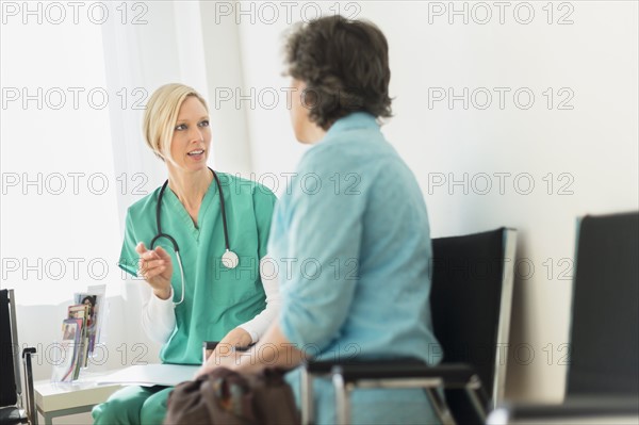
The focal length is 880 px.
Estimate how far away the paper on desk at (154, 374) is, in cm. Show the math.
Endpoints: (101, 376), (195, 376)
Actual size ≈ 23.0 cm
Apparent size = 195 − 101 = 94 px
Depth = focal length × actual size / apparent size = 880 × 23.0 / 94 = 215.3 cm
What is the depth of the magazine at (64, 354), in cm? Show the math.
Endpoints: (69, 318), (64, 382)
Actual size ≈ 20.5 cm
Apparent size = √((69 − 64)² + (382 − 318)²) = 64 px
Depth = focal length × actual size / apparent size = 880 × 20.5 / 64 = 281.9 cm
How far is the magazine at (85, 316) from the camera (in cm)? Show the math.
Endpoints: (81, 303), (81, 368)
Actual size ≈ 20.5 cm
Apparent size = 368 − 303 = 65 px
Depth = focal length × actual size / apparent size = 880 × 20.5 / 65 = 277.5 cm
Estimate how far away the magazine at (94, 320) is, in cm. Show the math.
Endpoints: (95, 284), (88, 356)
Actual size ≈ 23.1 cm
Apparent size = √((95 − 88)² + (356 − 284)²) = 72 px
Depth = focal length × actual size / apparent size = 880 × 23.1 / 72 = 282.3 cm
